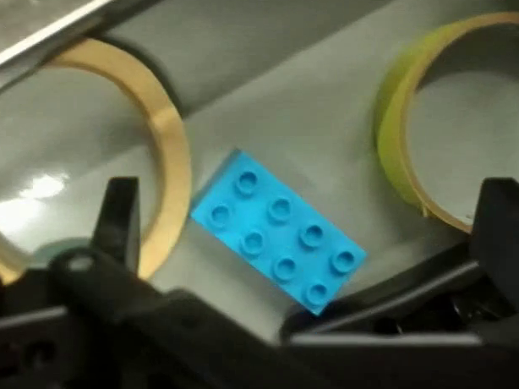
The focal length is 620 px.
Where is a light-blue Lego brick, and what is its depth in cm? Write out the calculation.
Pixel: (280, 230)
Opposite edges: (211, 179), (342, 284)
Apparent size = √((342 − 211)² + (284 − 179)²) = 168 px
Physical size ≈ 6.5 cm
Distance = focal length × physical size / apparent size = 620 × 6.5 / 168 = 24.0 cm
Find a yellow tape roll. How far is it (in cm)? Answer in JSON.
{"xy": [399, 118], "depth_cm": 22.1}
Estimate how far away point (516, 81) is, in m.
0.254
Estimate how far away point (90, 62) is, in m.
0.227
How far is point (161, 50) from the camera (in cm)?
24.3
